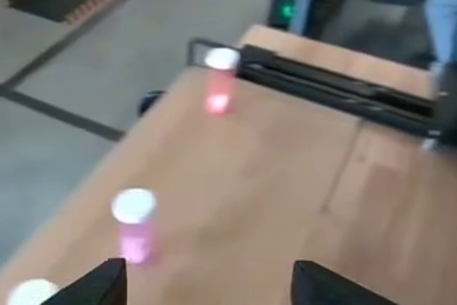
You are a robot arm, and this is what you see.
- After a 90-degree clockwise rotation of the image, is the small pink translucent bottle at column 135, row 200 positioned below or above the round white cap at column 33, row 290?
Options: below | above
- below
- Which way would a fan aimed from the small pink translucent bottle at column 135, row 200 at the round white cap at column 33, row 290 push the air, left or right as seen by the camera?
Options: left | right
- left
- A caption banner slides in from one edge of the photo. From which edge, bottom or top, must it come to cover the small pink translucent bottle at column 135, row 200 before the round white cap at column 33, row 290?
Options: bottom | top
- top
